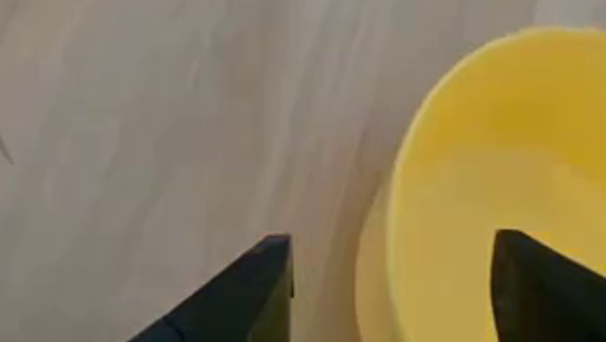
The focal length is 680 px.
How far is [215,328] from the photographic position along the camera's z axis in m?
0.073

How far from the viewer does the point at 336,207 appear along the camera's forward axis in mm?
180

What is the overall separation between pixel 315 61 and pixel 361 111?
19 mm

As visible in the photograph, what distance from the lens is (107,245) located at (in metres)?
0.157

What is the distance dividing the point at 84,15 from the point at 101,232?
0.057 m

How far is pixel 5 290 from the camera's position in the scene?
0.147 metres

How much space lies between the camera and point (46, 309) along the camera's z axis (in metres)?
0.149

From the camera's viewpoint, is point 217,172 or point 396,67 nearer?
point 217,172

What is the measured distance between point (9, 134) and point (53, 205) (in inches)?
0.77

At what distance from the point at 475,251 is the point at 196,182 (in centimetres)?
7.7

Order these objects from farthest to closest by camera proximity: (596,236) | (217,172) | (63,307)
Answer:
1. (596,236)
2. (217,172)
3. (63,307)

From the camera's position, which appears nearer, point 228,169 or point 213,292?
point 213,292

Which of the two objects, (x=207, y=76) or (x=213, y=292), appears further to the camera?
(x=207, y=76)

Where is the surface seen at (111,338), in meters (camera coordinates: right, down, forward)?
(-0.042, 0.037, 0.152)

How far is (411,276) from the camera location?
0.173m

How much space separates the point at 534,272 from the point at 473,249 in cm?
9.5

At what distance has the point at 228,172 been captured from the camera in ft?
0.567

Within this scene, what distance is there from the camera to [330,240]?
0.176 metres

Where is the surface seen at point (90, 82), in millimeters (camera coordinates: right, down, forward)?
(-53, -22, 168)

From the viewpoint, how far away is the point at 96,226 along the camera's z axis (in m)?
0.158

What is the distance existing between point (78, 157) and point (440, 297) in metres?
0.097

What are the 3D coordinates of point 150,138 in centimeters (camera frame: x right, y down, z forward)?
(-3.8, -0.8, 16.9)

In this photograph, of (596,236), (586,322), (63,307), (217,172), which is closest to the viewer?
(586,322)
